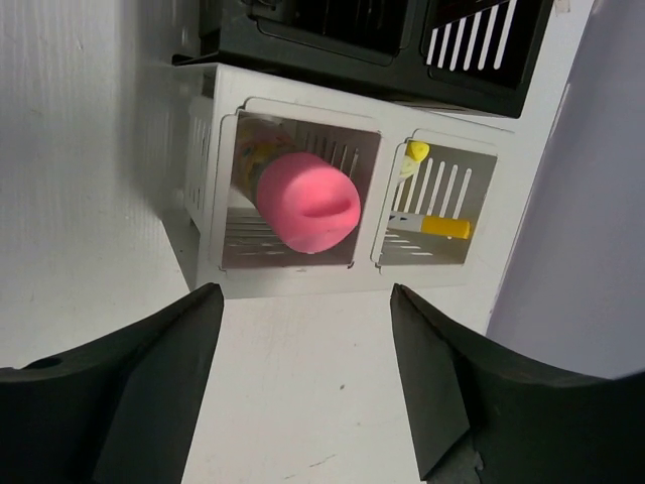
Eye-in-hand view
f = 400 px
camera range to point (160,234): 30 centimetres
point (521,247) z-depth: 53 centimetres
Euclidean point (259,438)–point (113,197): 29 centimetres
